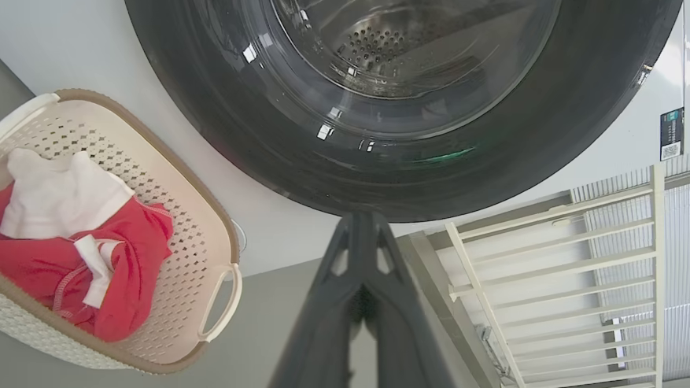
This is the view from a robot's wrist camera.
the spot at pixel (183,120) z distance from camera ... 18.2 inches.
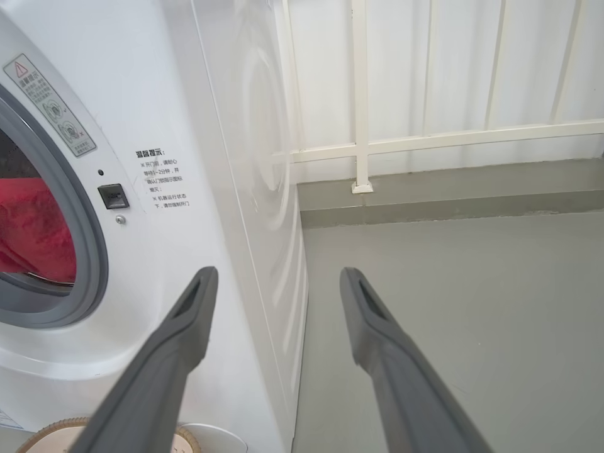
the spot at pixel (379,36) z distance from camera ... 37.2 inches.
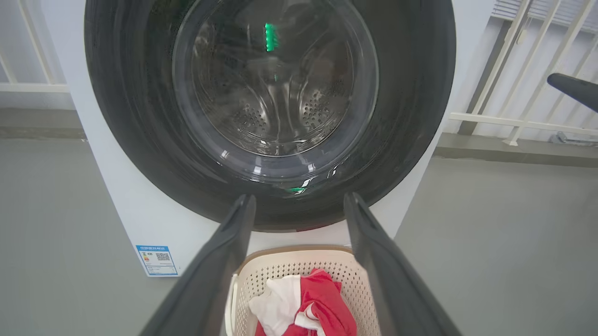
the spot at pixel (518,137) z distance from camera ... 51.9 inches.
